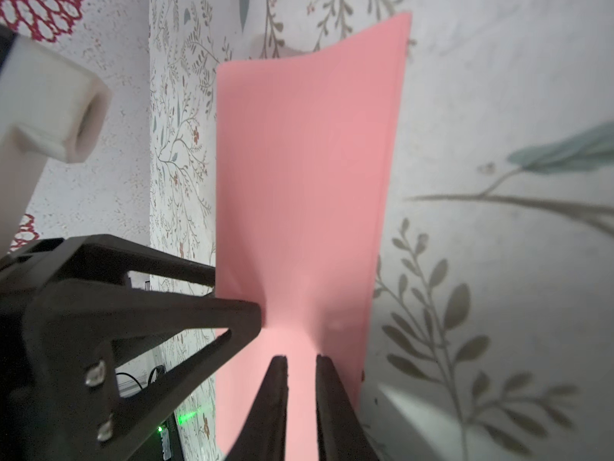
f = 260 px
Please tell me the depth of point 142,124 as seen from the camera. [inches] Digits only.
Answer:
18
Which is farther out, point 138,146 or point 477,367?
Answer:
point 138,146
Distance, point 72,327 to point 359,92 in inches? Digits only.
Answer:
4
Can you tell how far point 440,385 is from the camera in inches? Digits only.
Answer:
3
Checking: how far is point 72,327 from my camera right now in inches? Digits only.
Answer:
3
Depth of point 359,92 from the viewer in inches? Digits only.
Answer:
3
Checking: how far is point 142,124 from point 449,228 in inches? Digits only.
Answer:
22
